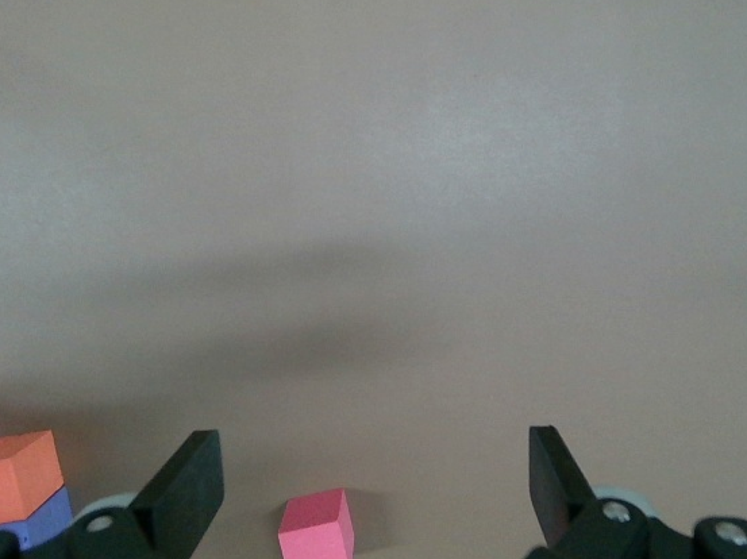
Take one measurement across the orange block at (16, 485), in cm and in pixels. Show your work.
True size ≈ 8.4 cm
Opposite edges: (9, 436), (22, 519)
Size in pixels = √((22 - 9)² + (519 - 436)²) = 84 px
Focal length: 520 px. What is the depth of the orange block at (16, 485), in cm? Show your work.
Distance from the camera = focal length · true size / size in pixels = 520 · 8.4 / 84 = 52.0 cm
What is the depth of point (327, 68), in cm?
51.8
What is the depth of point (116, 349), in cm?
53.8
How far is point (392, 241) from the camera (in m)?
0.535
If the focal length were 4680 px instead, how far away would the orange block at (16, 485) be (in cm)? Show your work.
Distance from the camera = focal length · true size / size in pixels = 4680 · 8.4 / 84 = 468.0 cm
